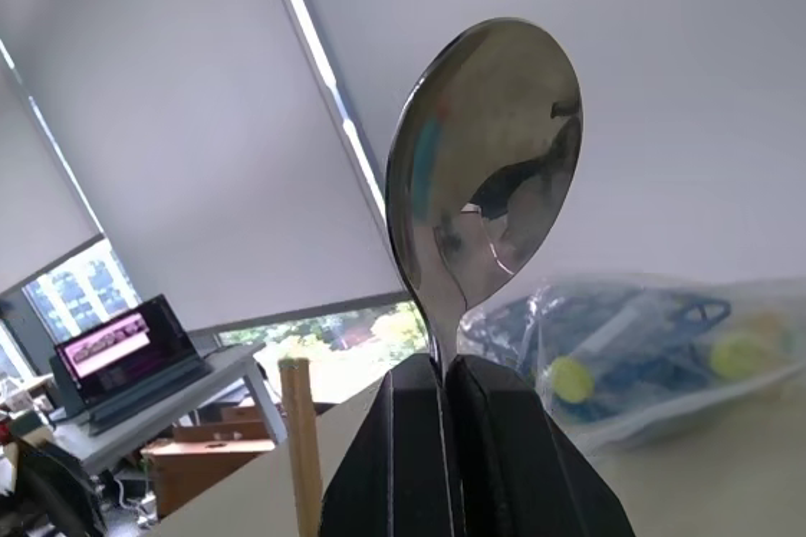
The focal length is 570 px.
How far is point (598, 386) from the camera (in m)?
0.437
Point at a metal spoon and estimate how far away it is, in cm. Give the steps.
Location: (486, 147)
Endpoints: (412, 296), (545, 30)
Size in the image = sqrt((545 - 412)^2 + (296 - 30)^2) = 297 px
Physical size ≈ 5.4 cm
Depth = focal length * physical size / size in the image = 570 * 5.4 / 297 = 10.4 cm
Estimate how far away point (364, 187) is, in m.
1.214
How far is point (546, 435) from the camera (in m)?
0.072
